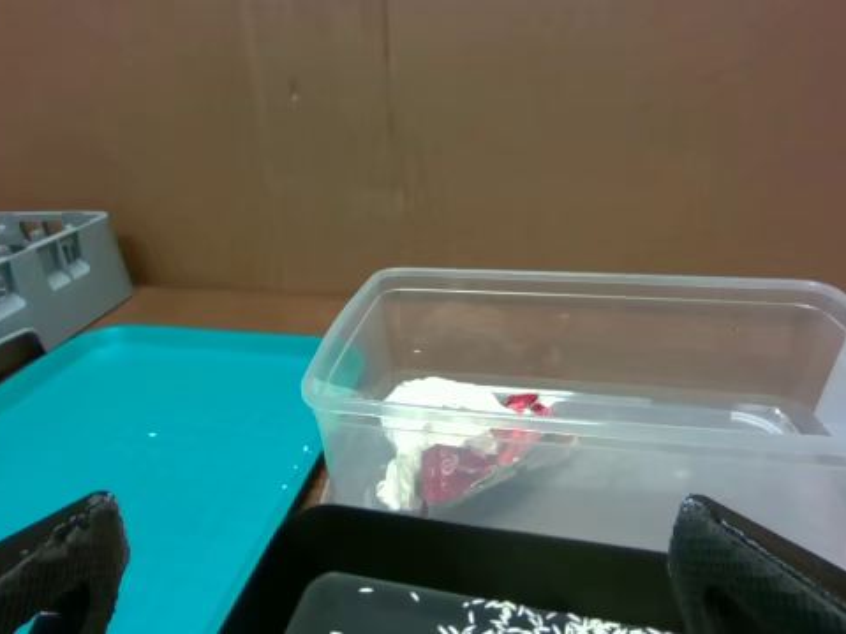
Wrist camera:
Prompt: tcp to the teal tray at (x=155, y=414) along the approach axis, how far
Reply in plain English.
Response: About 0.309m along the axis.

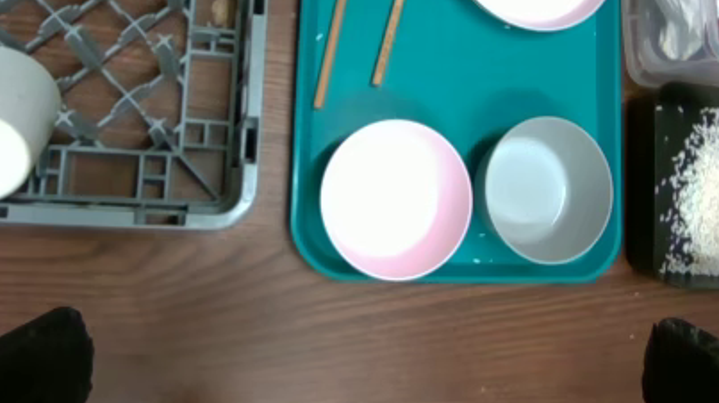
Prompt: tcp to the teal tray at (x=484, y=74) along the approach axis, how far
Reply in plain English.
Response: About 0.421m along the axis.

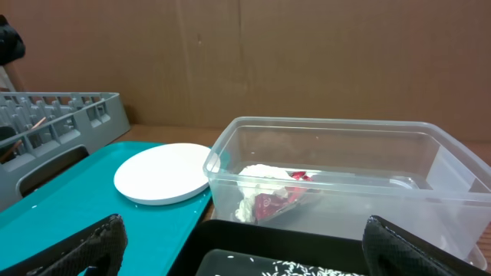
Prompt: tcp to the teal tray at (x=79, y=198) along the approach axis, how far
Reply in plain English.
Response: About 0.261m along the axis.

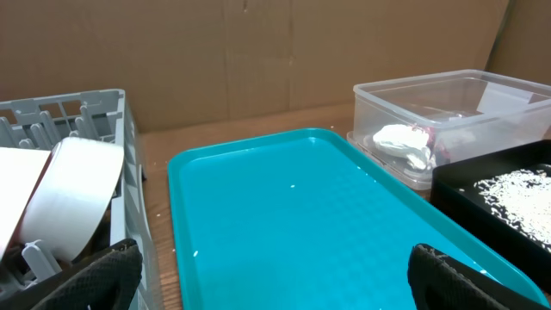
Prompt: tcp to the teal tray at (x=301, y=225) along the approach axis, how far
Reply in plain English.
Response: About 0.197m along the axis.

